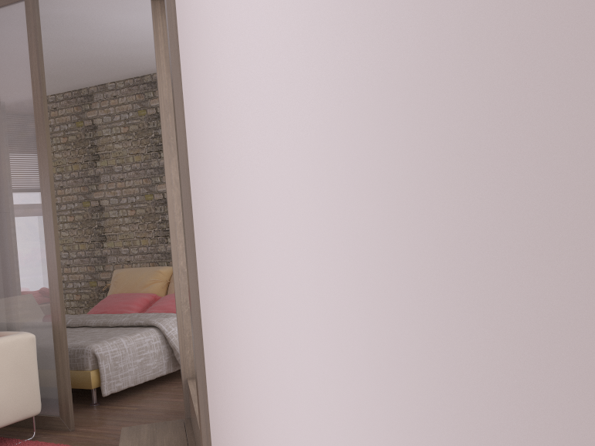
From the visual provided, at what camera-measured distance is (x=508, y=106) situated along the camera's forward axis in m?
0.26

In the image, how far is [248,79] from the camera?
2.87 ft

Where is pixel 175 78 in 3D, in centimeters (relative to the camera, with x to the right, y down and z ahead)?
(-40, -47, 226)

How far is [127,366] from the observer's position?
5803mm

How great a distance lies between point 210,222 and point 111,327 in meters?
5.32

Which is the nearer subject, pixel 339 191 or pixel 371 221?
pixel 371 221

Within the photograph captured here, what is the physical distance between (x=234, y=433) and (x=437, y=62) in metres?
1.25

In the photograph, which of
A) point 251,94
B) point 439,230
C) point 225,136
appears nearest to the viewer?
point 439,230

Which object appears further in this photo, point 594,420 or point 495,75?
point 495,75

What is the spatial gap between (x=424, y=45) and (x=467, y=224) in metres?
0.09

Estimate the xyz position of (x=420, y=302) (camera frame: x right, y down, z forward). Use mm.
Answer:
(65, 42, 361)

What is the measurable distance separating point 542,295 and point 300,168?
394 millimetres

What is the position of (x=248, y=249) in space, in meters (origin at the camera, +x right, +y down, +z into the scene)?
(-0.07, 0.04, 1.00)

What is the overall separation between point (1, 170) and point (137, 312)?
2657 millimetres

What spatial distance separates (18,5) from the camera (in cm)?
505

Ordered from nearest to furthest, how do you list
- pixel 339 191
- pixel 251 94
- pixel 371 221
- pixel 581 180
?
pixel 581 180 < pixel 371 221 < pixel 339 191 < pixel 251 94

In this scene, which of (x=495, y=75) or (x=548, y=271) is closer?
(x=548, y=271)

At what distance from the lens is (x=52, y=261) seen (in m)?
4.97

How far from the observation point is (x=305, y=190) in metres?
0.61

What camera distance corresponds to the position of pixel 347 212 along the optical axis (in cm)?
48

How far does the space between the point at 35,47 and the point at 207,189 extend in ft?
12.9

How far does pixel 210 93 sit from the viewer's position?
4.52 ft

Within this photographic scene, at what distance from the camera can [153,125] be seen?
26.6 ft
